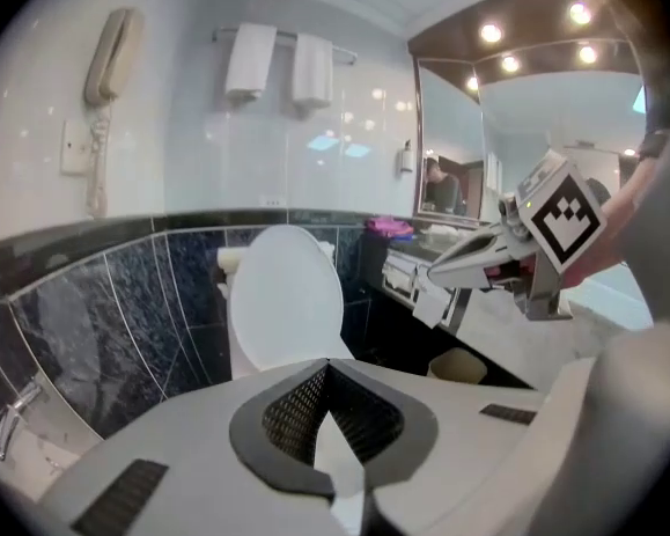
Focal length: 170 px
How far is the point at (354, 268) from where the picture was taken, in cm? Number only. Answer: 87.5
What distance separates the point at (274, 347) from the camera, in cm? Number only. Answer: 50.3
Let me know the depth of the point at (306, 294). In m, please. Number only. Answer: 0.543
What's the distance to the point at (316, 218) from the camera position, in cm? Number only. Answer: 71.4
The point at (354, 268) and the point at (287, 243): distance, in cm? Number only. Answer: 44.5
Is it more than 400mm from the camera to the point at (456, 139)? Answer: yes
